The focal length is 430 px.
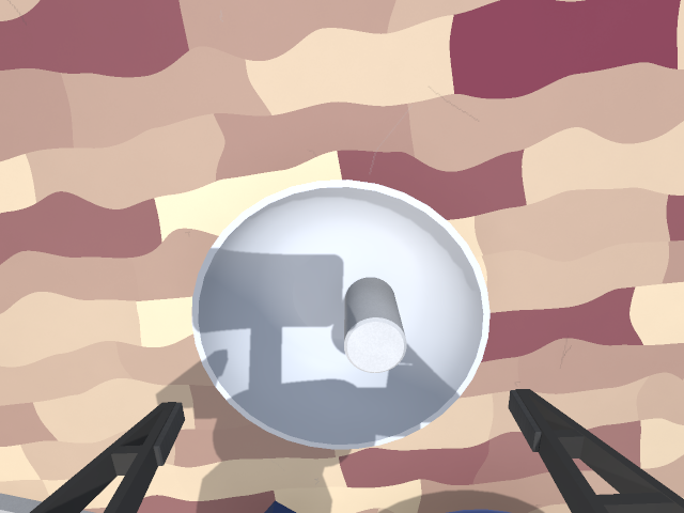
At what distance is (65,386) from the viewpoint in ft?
0.85

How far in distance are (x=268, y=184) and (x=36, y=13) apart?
0.13m

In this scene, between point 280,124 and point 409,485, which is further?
point 409,485

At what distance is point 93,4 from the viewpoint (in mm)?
196

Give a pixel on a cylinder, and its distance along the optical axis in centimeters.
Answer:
(373,326), 18.3 centimeters

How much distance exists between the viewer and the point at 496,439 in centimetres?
26.7

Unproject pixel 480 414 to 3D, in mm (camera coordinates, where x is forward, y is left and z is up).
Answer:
(261, -84, -95)

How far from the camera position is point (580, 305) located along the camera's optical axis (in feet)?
0.78

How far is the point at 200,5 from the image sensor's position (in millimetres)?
195

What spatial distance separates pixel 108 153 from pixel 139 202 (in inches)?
1.08

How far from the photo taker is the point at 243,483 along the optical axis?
0.919ft

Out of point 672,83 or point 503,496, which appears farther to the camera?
point 503,496

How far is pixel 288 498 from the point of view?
0.28m

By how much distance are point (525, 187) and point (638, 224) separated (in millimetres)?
64

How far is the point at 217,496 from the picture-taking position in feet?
0.93

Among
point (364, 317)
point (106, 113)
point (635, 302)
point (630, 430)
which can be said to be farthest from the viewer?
point (630, 430)

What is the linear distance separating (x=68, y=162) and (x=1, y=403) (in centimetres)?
16.0

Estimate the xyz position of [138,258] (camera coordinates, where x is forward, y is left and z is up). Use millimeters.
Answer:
(233, 110, -1)

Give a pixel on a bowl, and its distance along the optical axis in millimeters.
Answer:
[297,313], 238 millimeters
